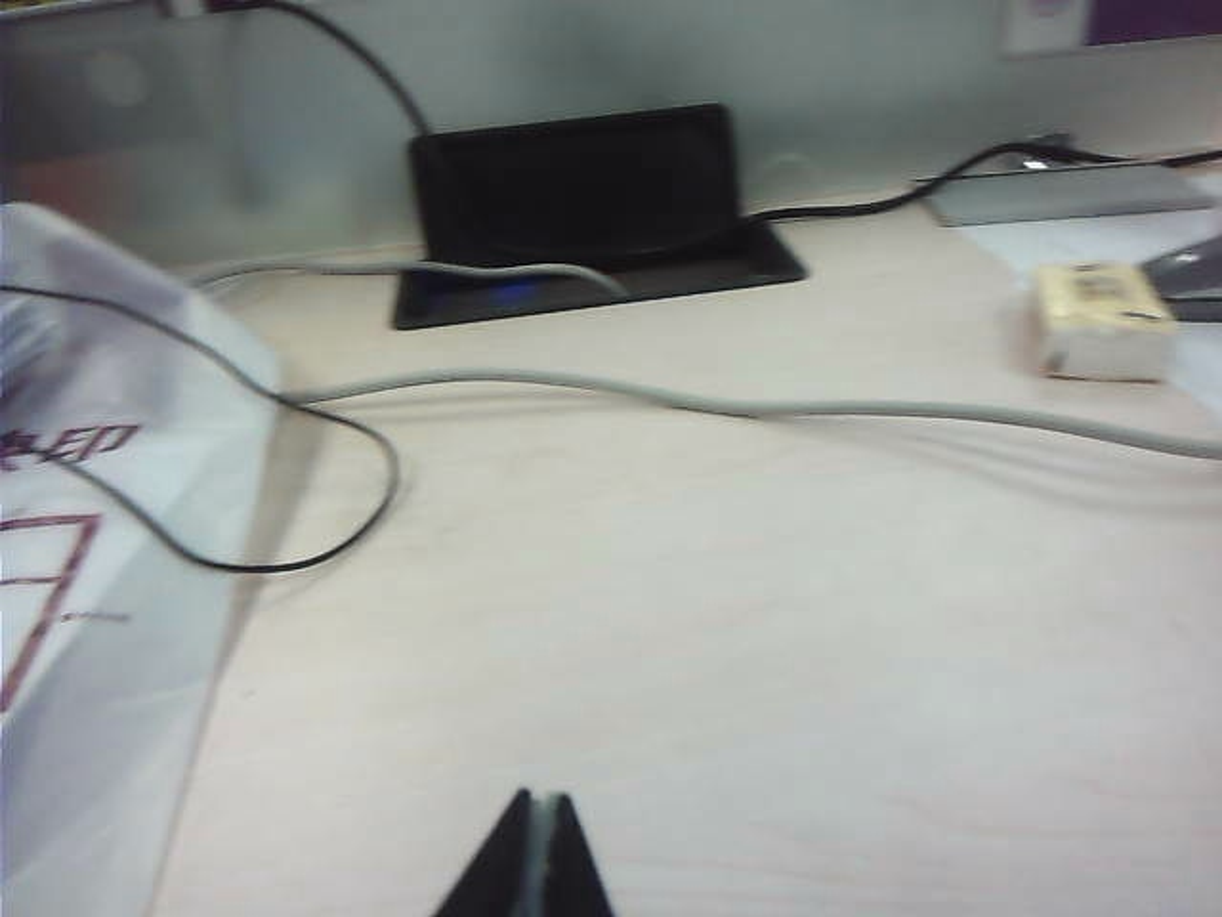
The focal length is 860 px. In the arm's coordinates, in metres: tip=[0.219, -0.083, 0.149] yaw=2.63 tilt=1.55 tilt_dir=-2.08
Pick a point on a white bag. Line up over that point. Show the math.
White bag: at (77, 575)
Spot straight below the gripper: below the picture
Gap right in the picture: about -0.204 m
Gap up in the picture: about 0.187 m
Picture right, in the arm's axes = (cos(yaw), sin(yaw)) = (cos(2.63), sin(2.63)) = (-0.872, 0.490)
Picture up, in the arm's axes = (-sin(yaw), cos(yaw)) = (-0.490, -0.872)
Move = gap right * picture right + gap up * picture up = -0.204 * (-0.872, 0.490) + 0.187 * (-0.490, -0.872) = (0.086, -0.263) m
Target = tip + move = (0.219, -0.083) + (0.086, -0.263) = (0.305, -0.346) m
Distance to move = sqrt(0.086^2 + (-0.263)^2) = 0.277 m
Already lined up (within 0.02 m)? 0.277 >= 0.02, so no
